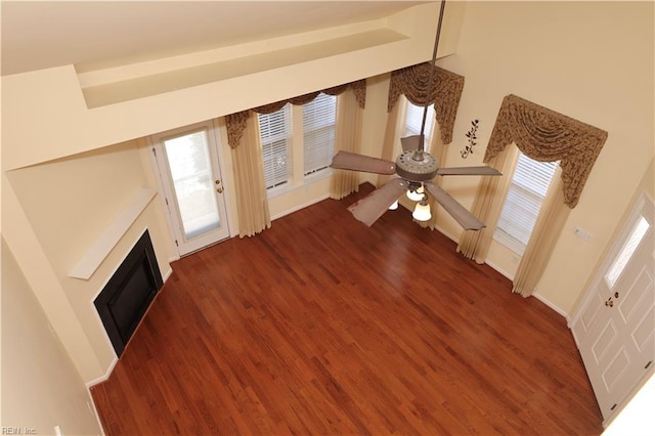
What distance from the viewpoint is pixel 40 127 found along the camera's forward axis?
334 cm

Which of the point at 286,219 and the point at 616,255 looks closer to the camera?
the point at 616,255

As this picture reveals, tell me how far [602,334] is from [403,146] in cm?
343

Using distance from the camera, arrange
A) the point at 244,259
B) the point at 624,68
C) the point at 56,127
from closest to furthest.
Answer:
1. the point at 56,127
2. the point at 624,68
3. the point at 244,259

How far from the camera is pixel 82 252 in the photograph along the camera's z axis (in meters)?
4.42

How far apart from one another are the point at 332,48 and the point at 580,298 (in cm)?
437

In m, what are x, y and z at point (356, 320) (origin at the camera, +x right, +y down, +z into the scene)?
(0.38, 1.35, 5.75)

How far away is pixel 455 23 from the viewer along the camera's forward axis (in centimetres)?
562

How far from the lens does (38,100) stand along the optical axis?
10.7 feet

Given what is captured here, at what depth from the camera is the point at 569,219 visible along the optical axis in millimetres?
5336

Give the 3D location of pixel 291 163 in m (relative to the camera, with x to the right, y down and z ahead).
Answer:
(-0.59, -0.89, 7.11)

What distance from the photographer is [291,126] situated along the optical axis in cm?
672

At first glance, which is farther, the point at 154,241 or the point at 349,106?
the point at 349,106

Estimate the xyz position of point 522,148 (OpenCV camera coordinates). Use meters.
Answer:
(2.39, -0.85, 5.36)

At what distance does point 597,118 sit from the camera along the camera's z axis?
4.71 meters

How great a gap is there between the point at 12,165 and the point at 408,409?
14.5ft

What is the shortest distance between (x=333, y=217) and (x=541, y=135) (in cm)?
350

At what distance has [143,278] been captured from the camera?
5.65 metres

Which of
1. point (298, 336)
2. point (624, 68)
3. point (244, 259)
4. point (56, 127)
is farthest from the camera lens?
point (244, 259)

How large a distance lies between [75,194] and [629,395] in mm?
5744

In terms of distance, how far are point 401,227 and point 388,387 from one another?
2915 millimetres

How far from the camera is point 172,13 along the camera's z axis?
2.16m
